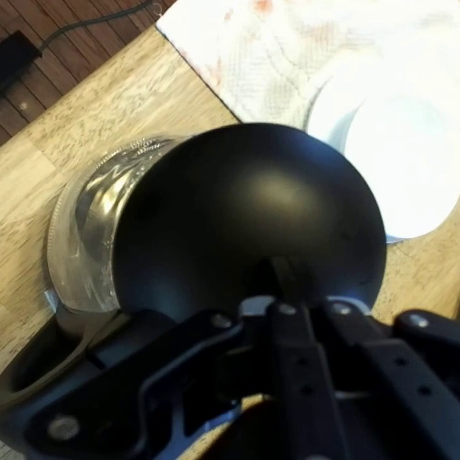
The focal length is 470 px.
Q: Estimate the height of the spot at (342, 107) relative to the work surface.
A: approx. 0.017 metres
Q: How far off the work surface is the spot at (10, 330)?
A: approx. 0.000 metres
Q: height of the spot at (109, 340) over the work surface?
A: approx. 0.193 metres
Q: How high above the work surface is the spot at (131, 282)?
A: approx. 0.196 metres
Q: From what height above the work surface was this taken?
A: approx. 0.378 metres
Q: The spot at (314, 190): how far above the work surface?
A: approx. 0.221 metres
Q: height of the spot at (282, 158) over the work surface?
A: approx. 0.215 metres
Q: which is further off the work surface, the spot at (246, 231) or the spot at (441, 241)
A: the spot at (246, 231)
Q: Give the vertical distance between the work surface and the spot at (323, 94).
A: approx. 0.016 metres
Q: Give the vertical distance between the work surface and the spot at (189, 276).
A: approx. 0.208 metres
